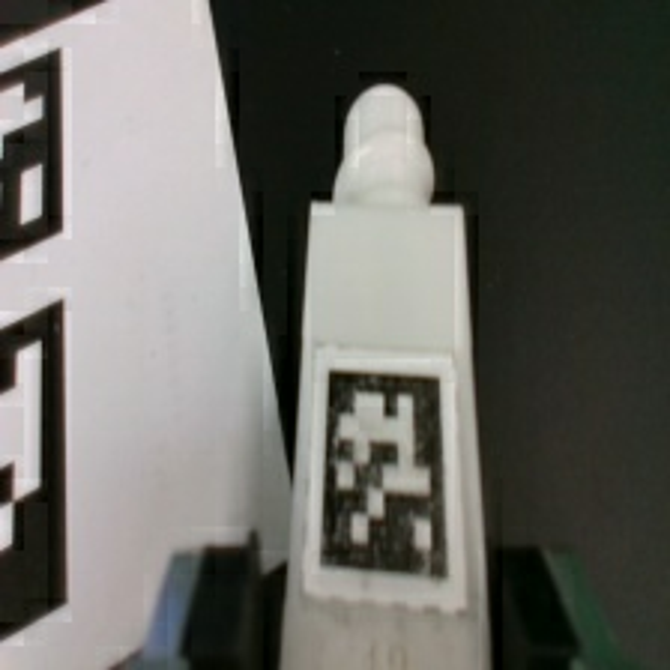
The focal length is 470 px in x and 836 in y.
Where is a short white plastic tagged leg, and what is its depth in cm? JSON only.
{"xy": [384, 360], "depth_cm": 8.1}
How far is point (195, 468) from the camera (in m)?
0.107
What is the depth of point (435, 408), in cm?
7.8
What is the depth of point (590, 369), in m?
0.112
